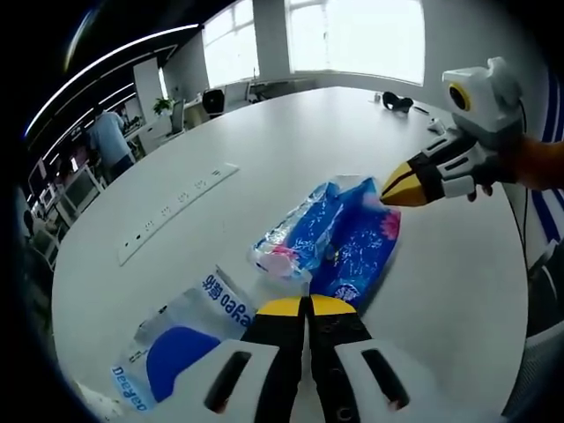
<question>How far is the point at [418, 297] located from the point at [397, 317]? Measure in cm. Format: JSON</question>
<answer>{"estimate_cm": 3.3}</answer>
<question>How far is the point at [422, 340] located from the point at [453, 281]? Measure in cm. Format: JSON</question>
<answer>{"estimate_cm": 8.1}</answer>
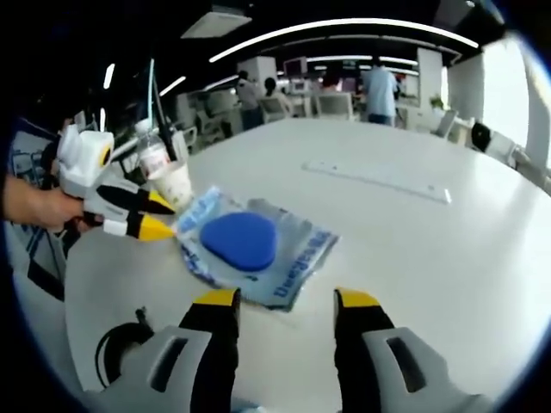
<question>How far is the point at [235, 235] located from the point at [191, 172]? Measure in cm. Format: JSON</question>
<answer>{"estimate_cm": 33.2}</answer>
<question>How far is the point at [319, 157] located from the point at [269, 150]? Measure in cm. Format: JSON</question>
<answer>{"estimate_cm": 15.5}</answer>
